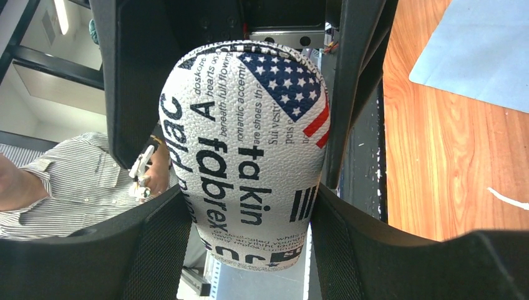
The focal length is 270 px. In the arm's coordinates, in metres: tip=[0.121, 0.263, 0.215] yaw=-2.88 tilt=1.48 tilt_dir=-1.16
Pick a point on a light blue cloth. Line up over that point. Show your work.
Light blue cloth: at (473, 62)
Spot straight below the gripper: (251, 183)
Offset right in the image ≈ 0.076 m
Offset up in the image ≈ 0.146 m
Image right, in the arm's axes = (cos(yaw), sin(yaw)) = (cos(-2.88), sin(-2.88)) = (-0.966, -0.259)
Image up, in the arm's axes = (-sin(yaw), cos(yaw)) = (0.259, -0.966)
Move = offset right × image right + offset up × image up = 0.076 × (-0.966, -0.259) + 0.146 × (0.259, -0.966) = (-0.036, -0.161) m
Goal = tip + move = (0.121, 0.263) + (-0.036, -0.161) = (0.085, 0.102) m
Distance to move = √((-0.036)² + (-0.161)²) = 0.165 m
Lined up to begin with (within 0.02 m)? 0.165 ≥ 0.02, so no
